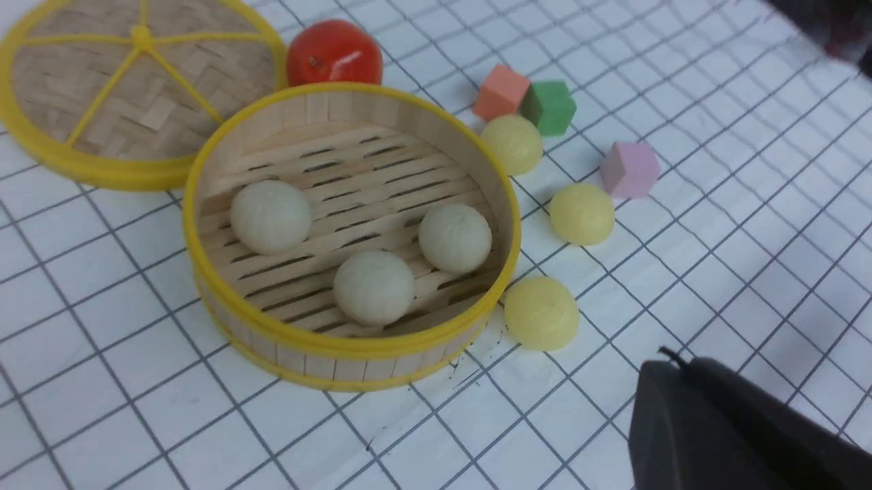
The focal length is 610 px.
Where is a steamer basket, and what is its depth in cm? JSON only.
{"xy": [383, 158], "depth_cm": 46.7}
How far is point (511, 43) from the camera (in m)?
0.61
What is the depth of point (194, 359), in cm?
39.0
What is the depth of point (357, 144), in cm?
46.9
